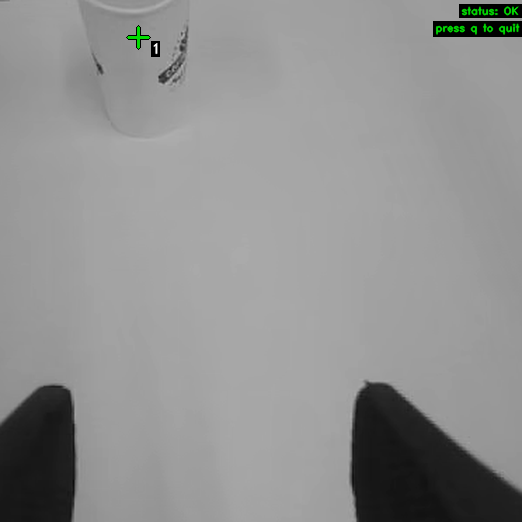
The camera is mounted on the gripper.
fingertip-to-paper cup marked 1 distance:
14 inches
